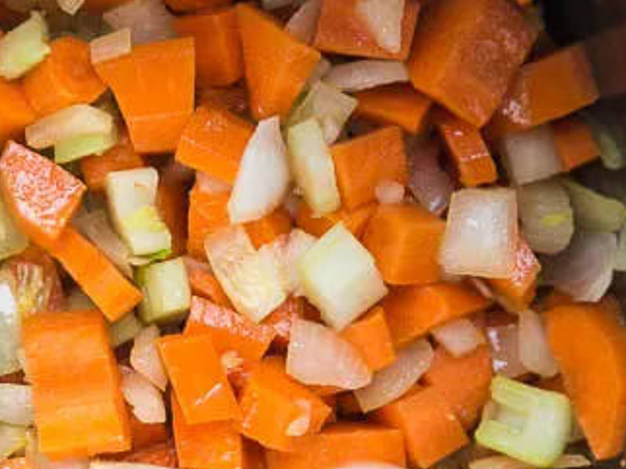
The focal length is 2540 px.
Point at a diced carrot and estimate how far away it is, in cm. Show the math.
Position in the image: (595, 370)
Edge pixels: (578, 302), (617, 454)
Size in pixels = √((617 - 578)² + (454 - 302)²) = 157 px
Real size ≈ 2.4 cm
Distance from the camera = focal length × real size / size in pixels = 2540 × 2.4 / 157 = 38.8 cm
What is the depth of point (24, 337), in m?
0.41
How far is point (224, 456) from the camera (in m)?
0.40
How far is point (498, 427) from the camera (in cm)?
40.1
